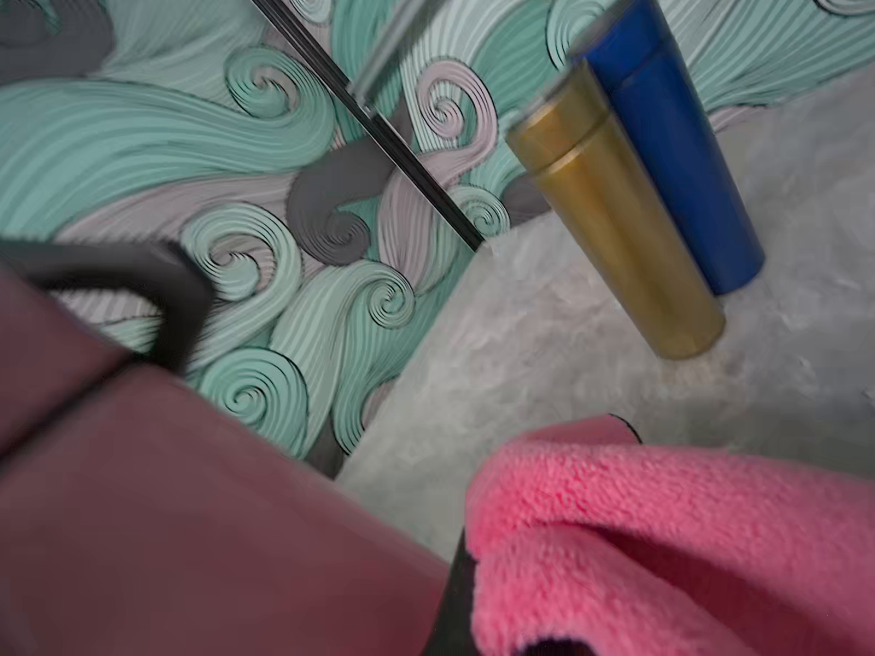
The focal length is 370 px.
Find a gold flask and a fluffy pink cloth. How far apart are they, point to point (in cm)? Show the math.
Gold flask: pixel (568, 140), depth ≈ 22.2 cm
Fluffy pink cloth: pixel (645, 575), depth ≈ 6.0 cm
Offset in the image plane ≈ 14.3 cm
Depth offset = 22.2 - 6.0 = 16.2 cm
Total distance = √(offset in the image plane² + depth offset²) = √(14.3² + 16.2²) = 21.6 cm
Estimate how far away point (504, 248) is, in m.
0.793
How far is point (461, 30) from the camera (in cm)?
60.5
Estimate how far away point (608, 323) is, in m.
0.414
